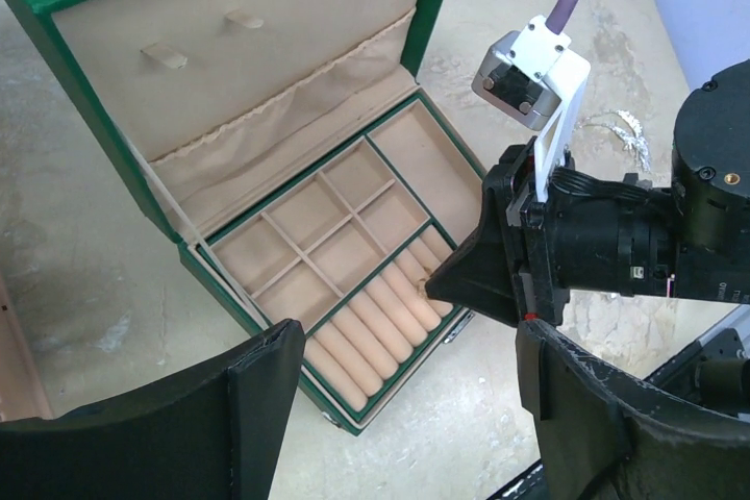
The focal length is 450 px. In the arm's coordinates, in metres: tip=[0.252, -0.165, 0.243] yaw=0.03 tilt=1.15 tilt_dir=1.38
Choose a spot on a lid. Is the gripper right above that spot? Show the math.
Lid: at (182, 85)
Going straight down, the gripper lands at: (295, 355)
Gap right in the picture ~ -0.088 m
Gap up in the picture ~ 0.115 m
Picture right, in the arm's axes = (cos(yaw), sin(yaw)) = (cos(0.03), sin(0.03)) = (1.000, 0.030)
Picture up, in the arm's axes = (-sin(yaw), cos(yaw)) = (-0.030, 1.000)
Move = gap right * picture right + gap up * picture up = -0.088 * (1.000, 0.030) + 0.115 * (-0.030, 1.000) = (-0.091, 0.112) m
New position = tip + move = (0.252, -0.165) + (-0.091, 0.112) = (0.161, -0.053) m
Length of the move = sqrt((-0.091)**2 + 0.112**2) = 0.144 m
Lined up (within 0.02 m)? 0.144 >= 0.02, so no
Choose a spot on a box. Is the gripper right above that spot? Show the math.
Box: at (298, 167)
Going straight down, the gripper lands at: (295, 355)
Gap right in the picture ~ -0.020 m
Gap up in the picture ~ 0.127 m
Picture right, in the arm's axes = (cos(yaw), sin(yaw)) = (cos(0.03), sin(0.03)) = (1.000, 0.030)
Picture up, in the arm's axes = (-sin(yaw), cos(yaw)) = (-0.030, 1.000)
Move = gap right * picture right + gap up * picture up = -0.020 * (1.000, 0.030) + 0.127 * (-0.030, 1.000) = (-0.024, 0.126) m
New position = tip + move = (0.252, -0.165) + (-0.024, 0.126) = (0.228, -0.039) m
Length of the move = sqrt((-0.024)**2 + 0.126**2) = 0.128 m
Lined up (within 0.02 m)? 0.128 >= 0.02, so no
